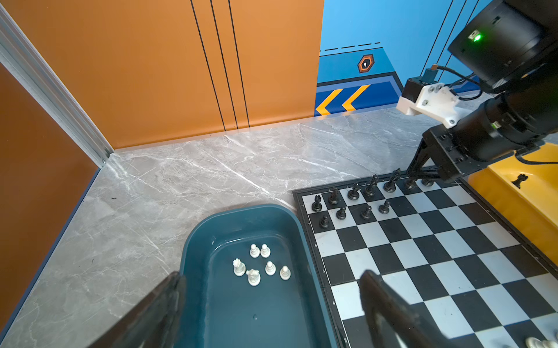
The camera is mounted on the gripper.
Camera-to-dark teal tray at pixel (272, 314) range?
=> 0.259 m
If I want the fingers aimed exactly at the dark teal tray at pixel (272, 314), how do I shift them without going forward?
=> Right: 0.002 m; down: 0.189 m
